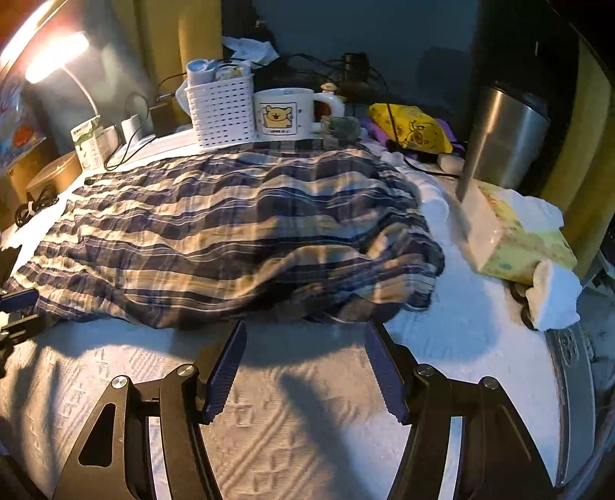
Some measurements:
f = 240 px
Q: how far away is the surface at [452, 106] from the camera in this shot
(Unit: centimeters) Return JSON.
A: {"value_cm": 39.4}
Q: What's the range from the camera to the surface at [487, 181], in centimeters? Return JSON.
A: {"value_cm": 19.1}
Q: What is the distance between the surface at [452, 106] and the surface at [487, 181], measured point to point, in centimeters? Return JSON.
A: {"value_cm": 38.7}
Q: Could you check if the surface at [404, 270] is closer to the camera than 9.4 cm? Return JSON.
A: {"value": false}
Q: What's the distance between the surface at [393, 261] and the surface at [236, 302], in centimeters? Return JSON.
A: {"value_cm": 9.2}
Q: The surface at [236, 302] is how far from the camera, in centimeters? Return JSON.
A: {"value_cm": 13.1}
Q: Distance of the surface at [393, 261] from the lens, in centimeters? Return JSON.
A: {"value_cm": 12.6}
Q: The surface at [396, 207] or the surface at [209, 367]: which one is farther away from the camera? Return JSON.
A: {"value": "surface at [396, 207]"}
